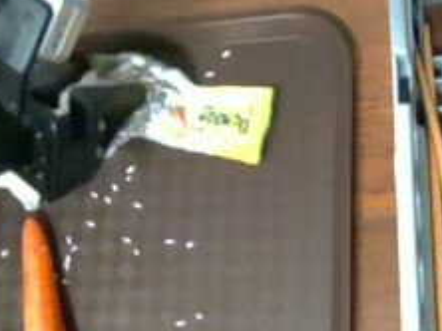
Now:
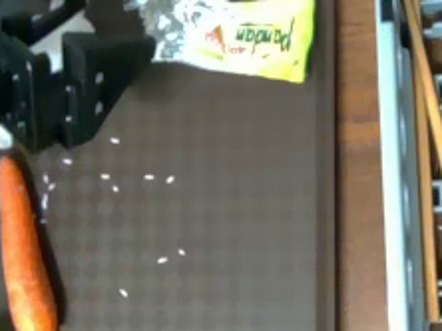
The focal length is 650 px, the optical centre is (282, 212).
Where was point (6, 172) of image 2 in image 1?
[31, 233]
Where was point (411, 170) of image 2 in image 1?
[426, 242]
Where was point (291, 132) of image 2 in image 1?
[309, 201]
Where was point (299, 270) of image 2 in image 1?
out of view
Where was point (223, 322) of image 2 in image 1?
out of view
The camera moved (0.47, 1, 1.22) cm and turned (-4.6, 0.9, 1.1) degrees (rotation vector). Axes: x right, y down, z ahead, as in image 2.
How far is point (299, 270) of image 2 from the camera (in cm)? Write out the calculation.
Same point in image 1: out of view, so can't triangulate
Estimated depth ≈ 42.5 cm
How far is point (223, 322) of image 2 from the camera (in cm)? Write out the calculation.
Same point in image 1: out of view, so can't triangulate
Estimated depth ≈ 43.3 cm
